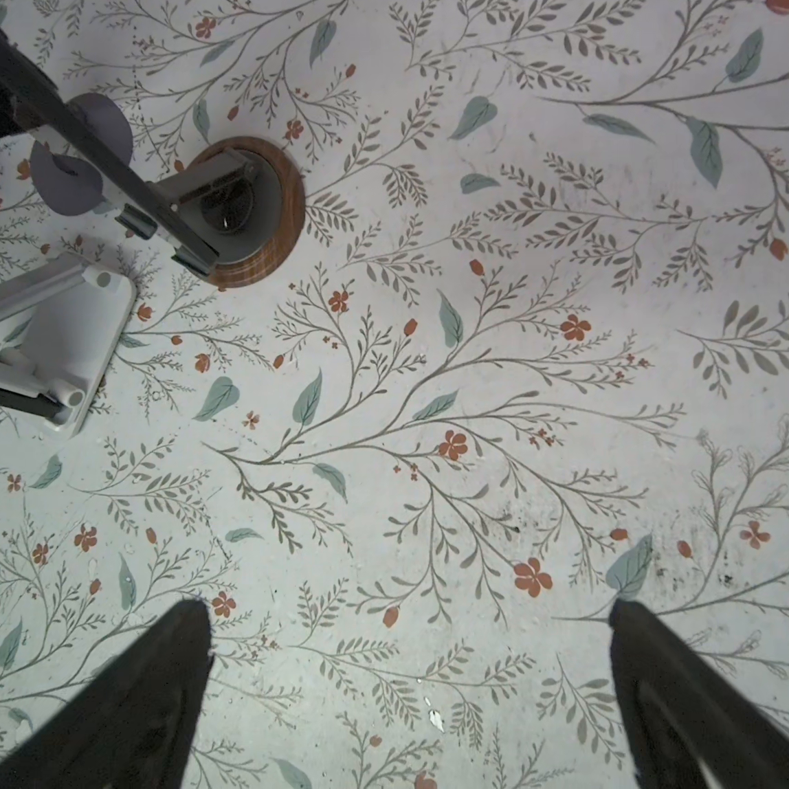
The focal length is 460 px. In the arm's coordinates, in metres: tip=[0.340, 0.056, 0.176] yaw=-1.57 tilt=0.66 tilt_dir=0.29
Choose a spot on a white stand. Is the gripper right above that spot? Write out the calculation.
White stand: at (78, 295)
Spot straight below the gripper: (469, 512)
Error right in the image ≈ -0.256 m
Error up in the image ≈ 0.126 m
Image right, in the arm's axes = (cos(yaw), sin(yaw)) = (cos(-1.57), sin(-1.57)) = (0.001, -1.000)
Image up, in the arm's axes = (-sin(yaw), cos(yaw)) = (1.000, 0.001)
Move = error right × image right + error up × image up = -0.256 × (0.001, -1.000) + 0.126 × (1.000, 0.001) = (0.126, 0.256) m
Target = tip + move = (0.340, 0.056) + (0.126, 0.256) = (0.466, 0.312) m
Distance to move = √(0.126² + 0.256²) = 0.285 m
Lined up (within 0.02 m)? 0.285 ≥ 0.02, so no
